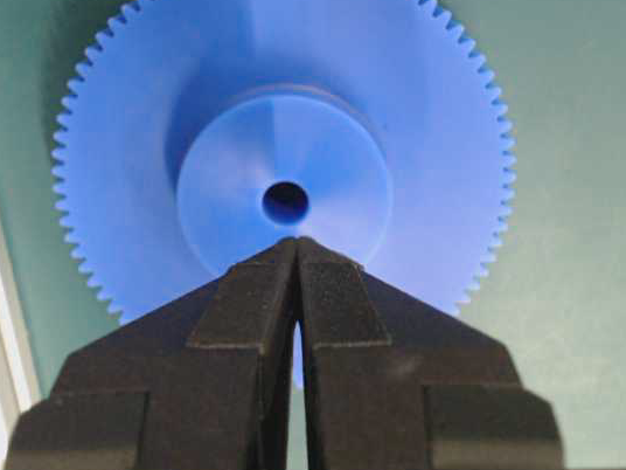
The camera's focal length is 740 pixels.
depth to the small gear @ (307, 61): 19.3 centimeters
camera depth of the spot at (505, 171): 20.6 centimeters
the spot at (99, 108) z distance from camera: 19.7 centimeters
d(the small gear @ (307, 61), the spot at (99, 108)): 5.7 centimeters
